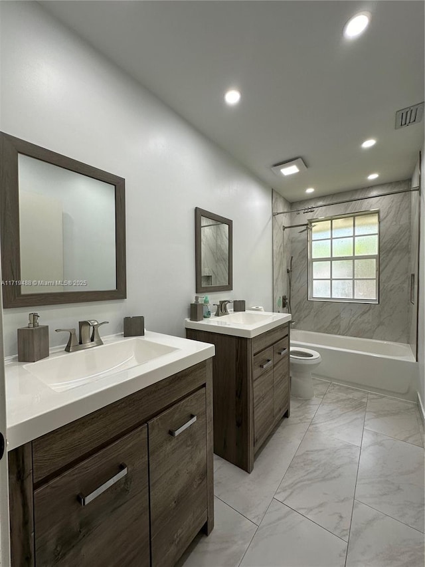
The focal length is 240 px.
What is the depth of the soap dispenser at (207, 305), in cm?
194.9
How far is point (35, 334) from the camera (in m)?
0.962
